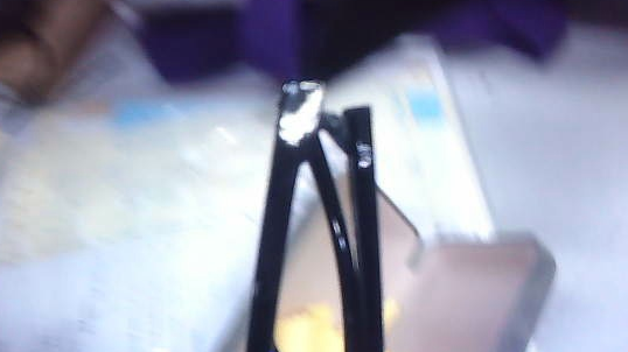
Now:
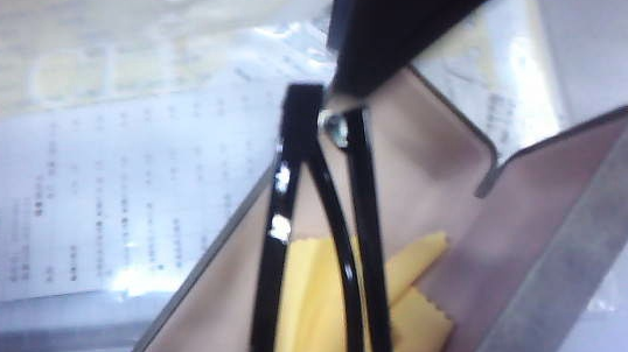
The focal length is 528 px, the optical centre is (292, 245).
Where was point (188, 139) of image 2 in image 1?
[203, 265]
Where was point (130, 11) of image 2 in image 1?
[157, 169]
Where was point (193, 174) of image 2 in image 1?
[207, 292]
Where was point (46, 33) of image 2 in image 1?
[92, 188]
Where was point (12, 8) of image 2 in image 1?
[65, 170]
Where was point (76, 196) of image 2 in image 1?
[114, 314]
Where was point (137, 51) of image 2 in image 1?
[163, 199]
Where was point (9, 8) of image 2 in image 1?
[63, 170]
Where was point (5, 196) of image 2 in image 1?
[57, 317]
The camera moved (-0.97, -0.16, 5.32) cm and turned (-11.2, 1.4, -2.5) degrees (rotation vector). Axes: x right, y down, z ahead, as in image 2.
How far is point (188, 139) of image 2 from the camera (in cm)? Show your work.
Same point in image 1: (203, 265)
Lens distortion: small
Corrected for the turn = (203, 265) rotated by (11.2, -1.4, 2.5) degrees = (190, 157)
Shift in y = 157 - 139 = 18 px
Pixels from centre = 157 - 245 = -88 px
Depth = (focal length · move down - pixels from centre · move ahead) / shift = (528 · (-0.16) - (-88) · 5.32) / 18 = (-84.48 - (-468.16)) / 18 = 383.68 / 18 = 21.3 cm
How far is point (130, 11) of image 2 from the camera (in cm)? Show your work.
Same point in image 1: (157, 169)
Lens distortion: small
Corrected for the turn = (157, 169) rotated by (11.2, -1.4, 2.5) degrees = (142, 52)
Shift in y = 52 - 11 = 41 px
Pixels from centre = 52 - 245 = -193 px
Depth = (focal length · move down - pixels from centre · move ahead) / shift = (528 · (-0.16) - (-193) · 5.32) / 41 = (-84.48 - (-1026.76)) / 41 = 942.28 / 41 = 23.0 cm
